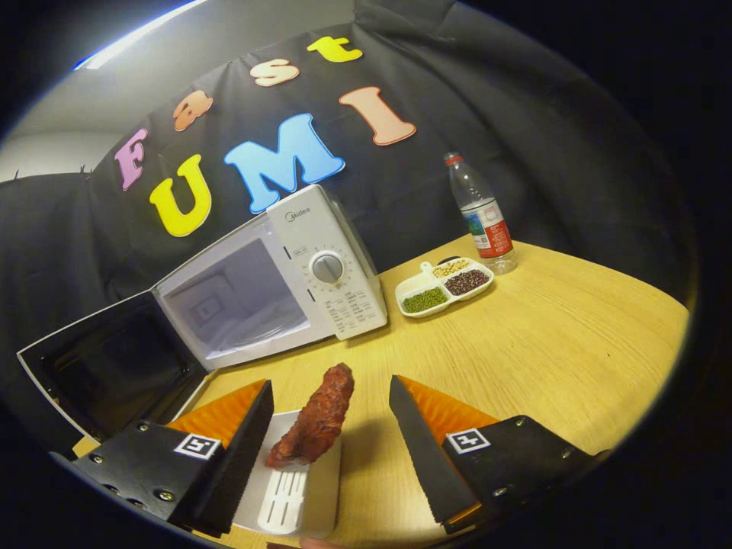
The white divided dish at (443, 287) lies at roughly 362 millimetres from the camera.
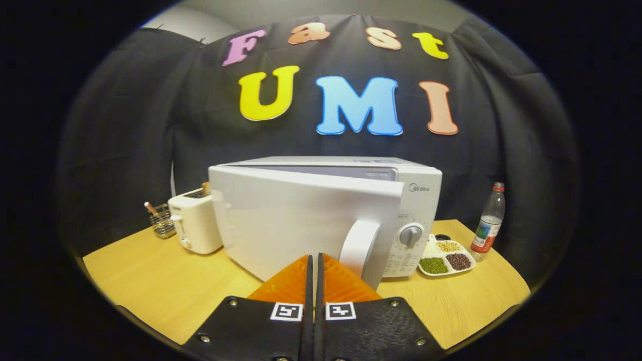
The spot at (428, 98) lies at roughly 590 millimetres from the camera.
